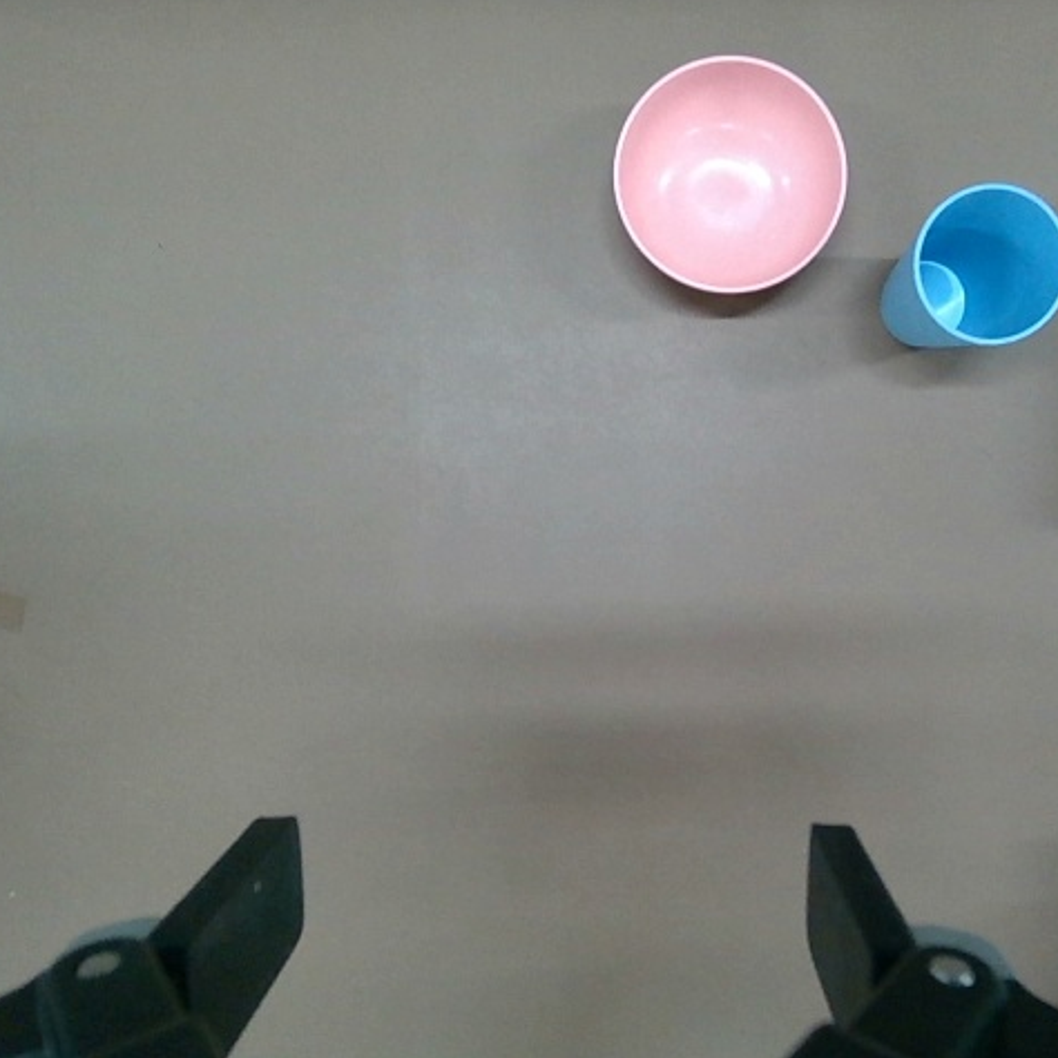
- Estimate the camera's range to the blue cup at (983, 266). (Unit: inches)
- Depth: 20.4 in.
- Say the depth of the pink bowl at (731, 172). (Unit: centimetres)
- I'd estimate 53.5 cm.
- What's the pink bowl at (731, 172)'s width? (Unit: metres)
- 0.137 m, roughly.
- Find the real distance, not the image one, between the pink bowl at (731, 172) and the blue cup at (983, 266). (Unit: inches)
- I'd say 6.4 in.
